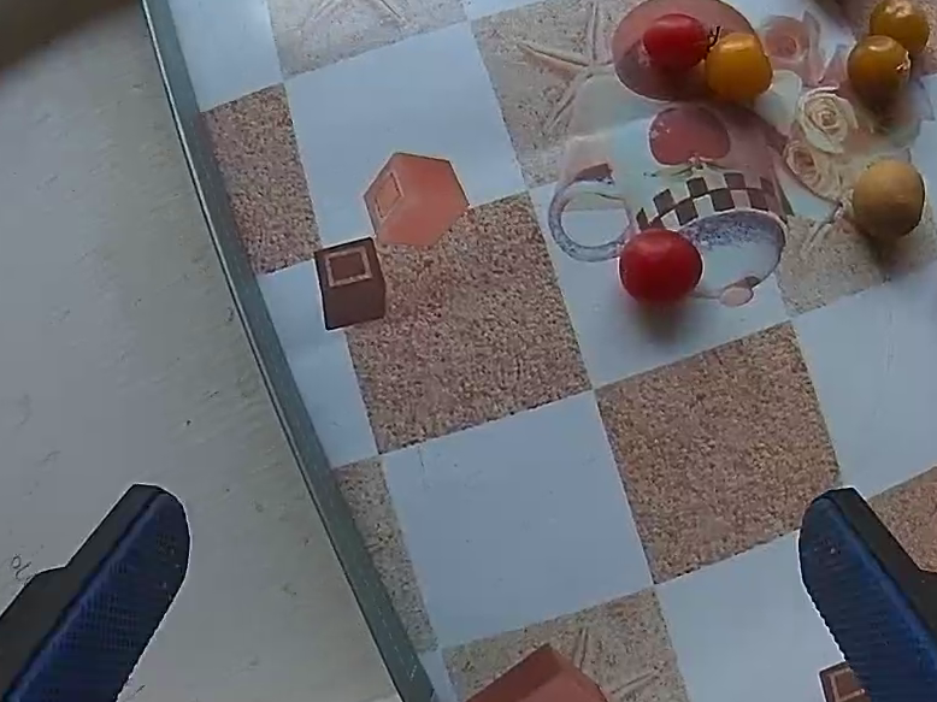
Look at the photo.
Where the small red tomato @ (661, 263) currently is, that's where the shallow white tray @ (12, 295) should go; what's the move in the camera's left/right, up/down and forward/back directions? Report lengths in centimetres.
21.7 right, 1.0 up and 1.8 back

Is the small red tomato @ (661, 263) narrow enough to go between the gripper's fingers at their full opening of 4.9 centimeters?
Yes

